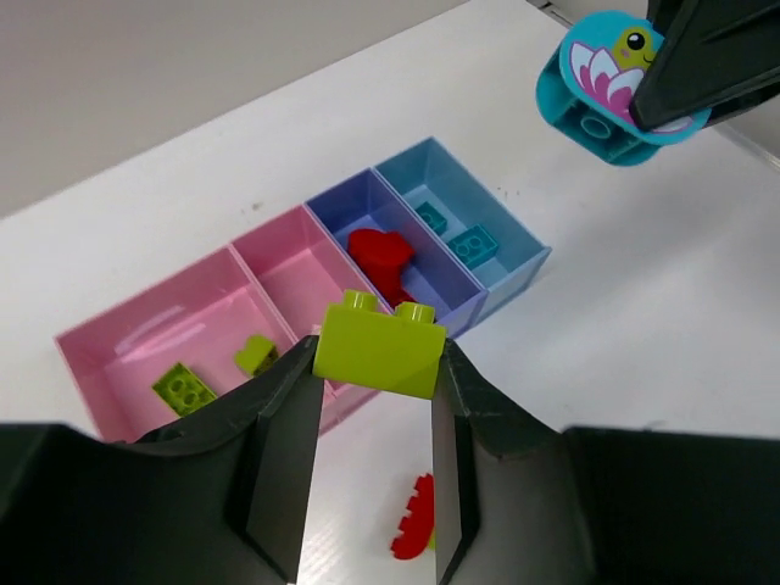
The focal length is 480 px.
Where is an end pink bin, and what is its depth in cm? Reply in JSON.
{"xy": [174, 323], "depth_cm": 43.8}
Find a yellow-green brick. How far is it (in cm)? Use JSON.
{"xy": [369, 347], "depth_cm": 12.0}
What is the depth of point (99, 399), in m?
0.367
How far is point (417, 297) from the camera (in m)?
0.464
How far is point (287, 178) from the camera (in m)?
0.532
